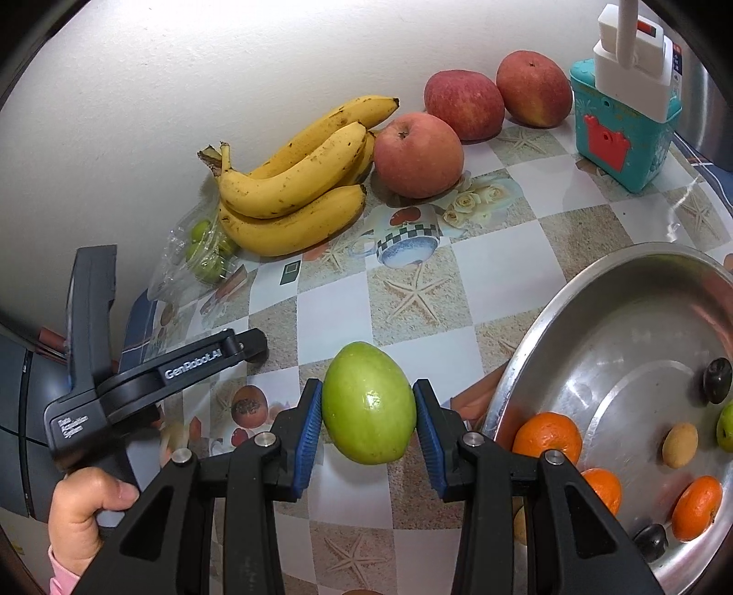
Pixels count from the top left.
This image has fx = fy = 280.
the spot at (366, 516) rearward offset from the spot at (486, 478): 90 mm
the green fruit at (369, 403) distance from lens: 96 mm
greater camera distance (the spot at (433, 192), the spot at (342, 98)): The spot at (342, 98)
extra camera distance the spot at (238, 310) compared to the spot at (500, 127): 80 mm
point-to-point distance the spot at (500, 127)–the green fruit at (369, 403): 255 mm
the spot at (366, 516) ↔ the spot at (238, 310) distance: 227 mm
